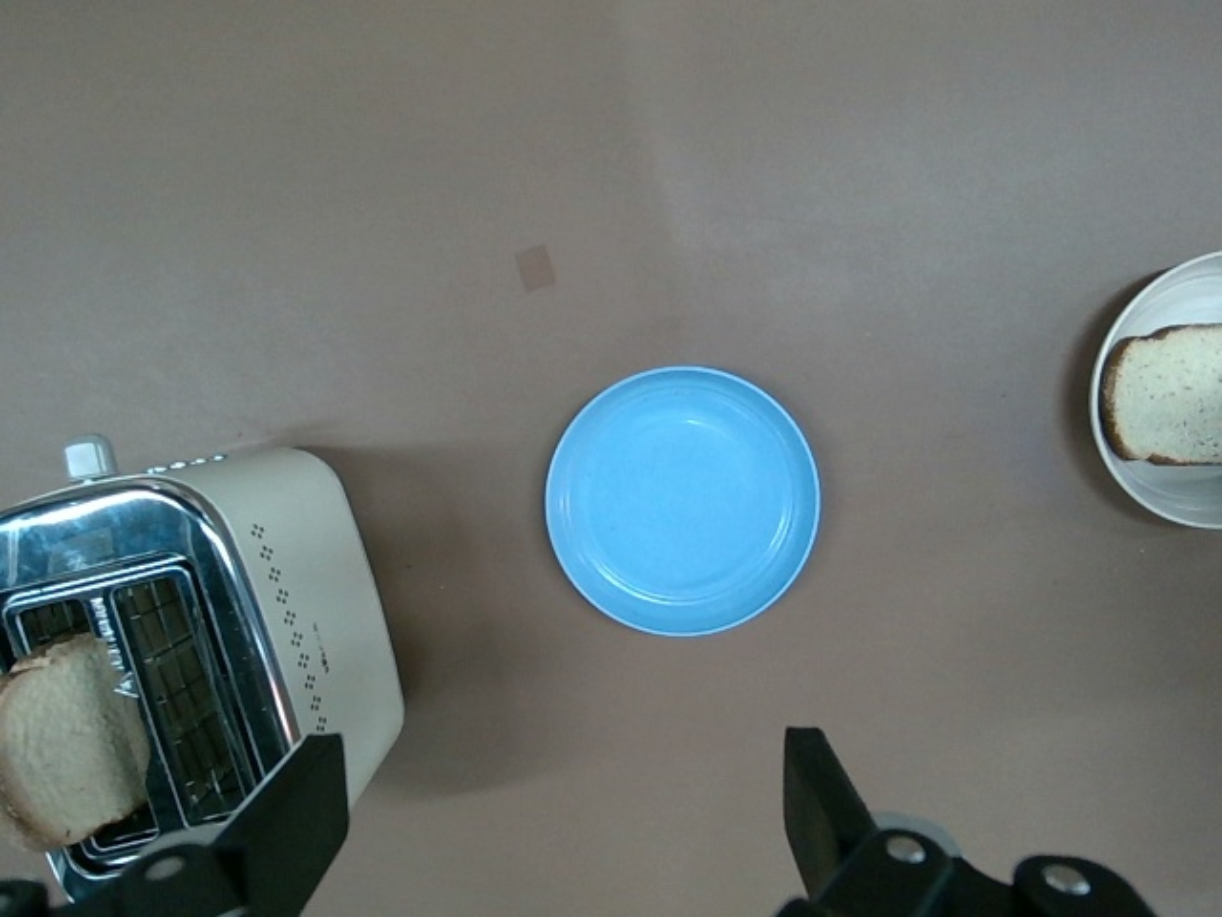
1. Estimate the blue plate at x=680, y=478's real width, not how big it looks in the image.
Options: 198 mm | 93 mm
198 mm
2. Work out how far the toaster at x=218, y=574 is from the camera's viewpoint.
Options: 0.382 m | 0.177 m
0.382 m
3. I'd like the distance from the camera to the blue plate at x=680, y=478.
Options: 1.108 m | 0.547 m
0.547 m
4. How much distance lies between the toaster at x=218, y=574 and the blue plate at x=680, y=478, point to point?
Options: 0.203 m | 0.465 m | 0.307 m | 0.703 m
0.307 m
